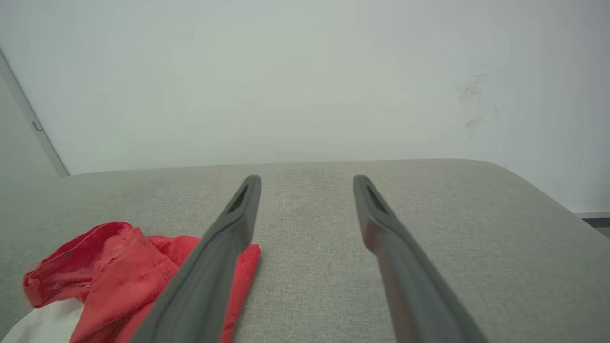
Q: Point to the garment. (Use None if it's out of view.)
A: (118, 272)
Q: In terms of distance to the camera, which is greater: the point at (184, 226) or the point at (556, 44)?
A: the point at (556, 44)
